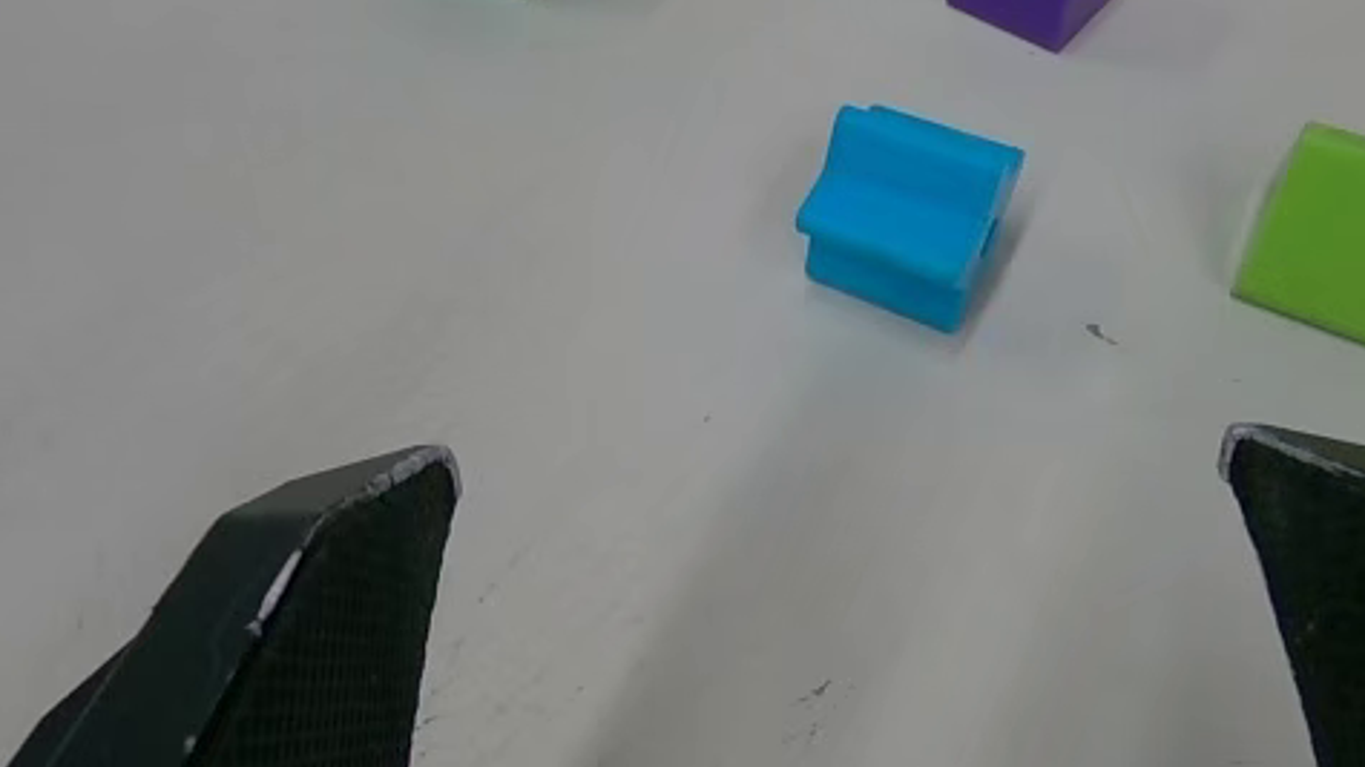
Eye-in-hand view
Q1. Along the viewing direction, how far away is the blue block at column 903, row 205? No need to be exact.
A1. approximately 19 cm

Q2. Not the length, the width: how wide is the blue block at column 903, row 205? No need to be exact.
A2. approximately 3 cm

